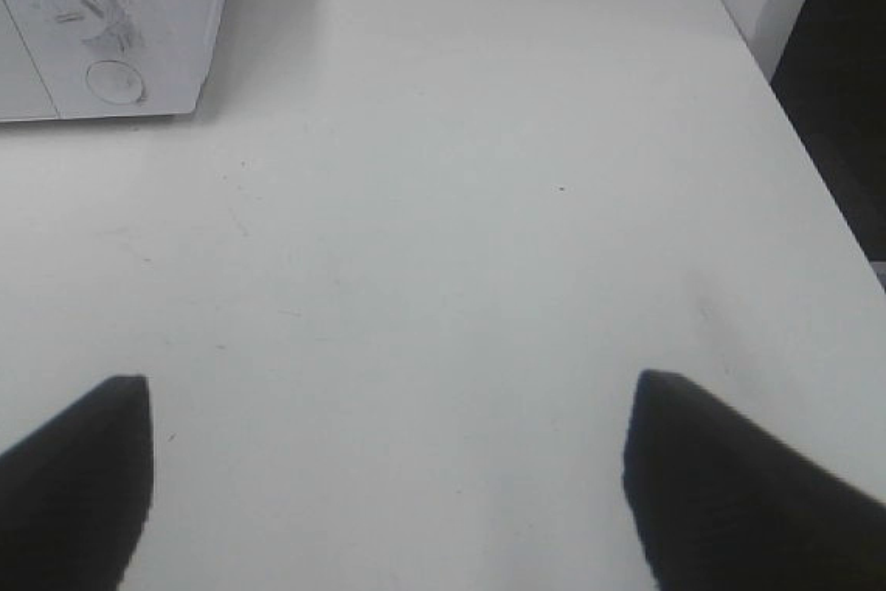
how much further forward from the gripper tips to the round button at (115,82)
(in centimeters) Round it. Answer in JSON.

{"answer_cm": 41}

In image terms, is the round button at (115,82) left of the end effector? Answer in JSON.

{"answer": true}

